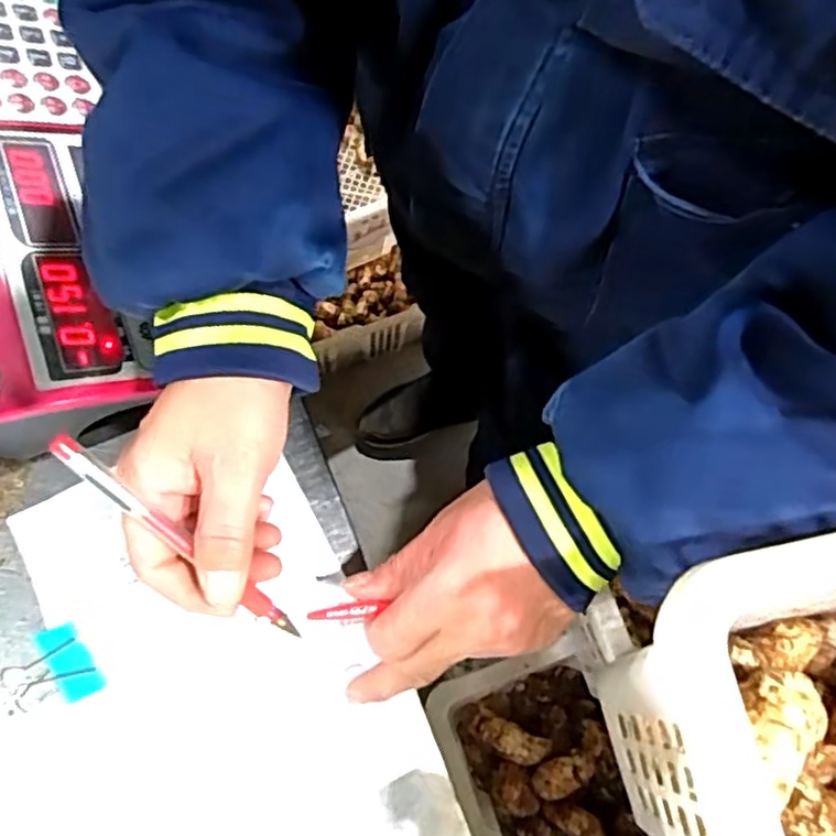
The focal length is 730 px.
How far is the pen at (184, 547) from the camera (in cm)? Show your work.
Opposite edges: (53, 440), (298, 636)
True size across the line of sight ≈ 12.9 cm
Size in the image = sqrt((298 - 53)^2 + (636 - 440)^2) = 314 px
Depth = focal length * true size / size in the image = 730 * 12.9 / 314 = 30.0 cm
